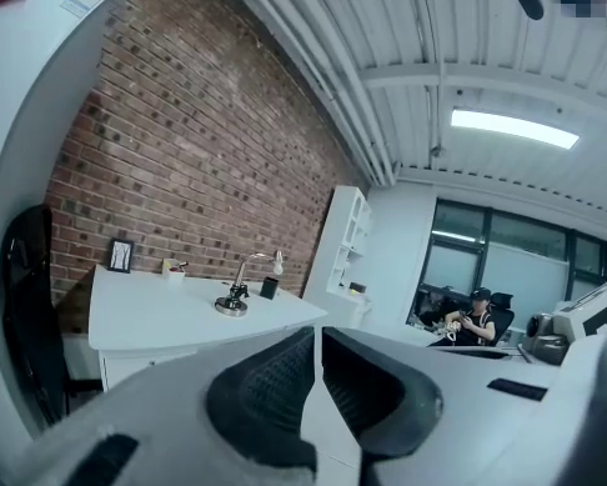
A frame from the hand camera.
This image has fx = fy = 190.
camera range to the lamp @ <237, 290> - 0.827 m.
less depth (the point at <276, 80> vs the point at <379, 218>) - The point at <276, 80>.
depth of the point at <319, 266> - 2.016 m.
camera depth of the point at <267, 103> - 1.162 m.
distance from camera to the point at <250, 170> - 1.225 m.
